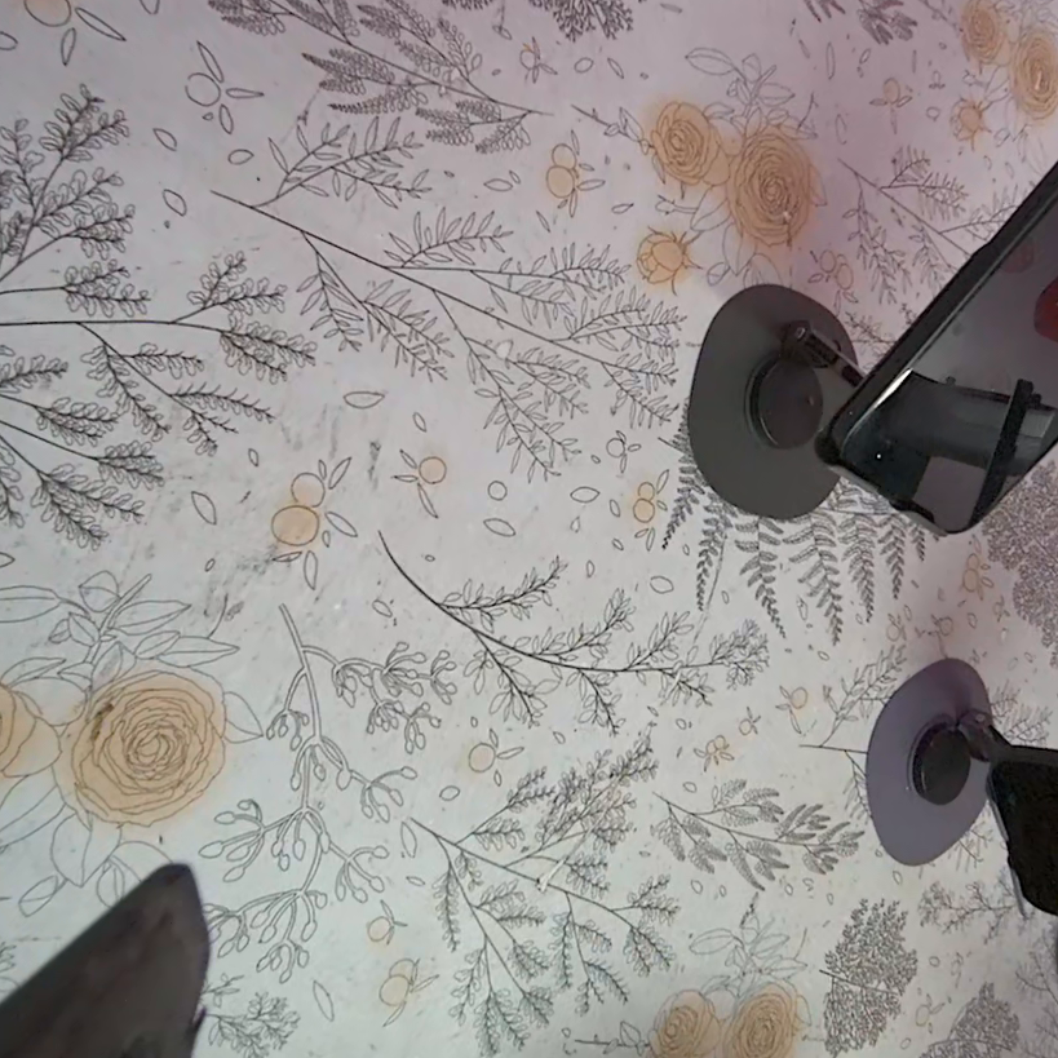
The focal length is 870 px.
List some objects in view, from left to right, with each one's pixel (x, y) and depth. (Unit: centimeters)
round black phone stand: [774, 364]; 32.0 cm
round black phone stand: [925, 783]; 36.8 cm

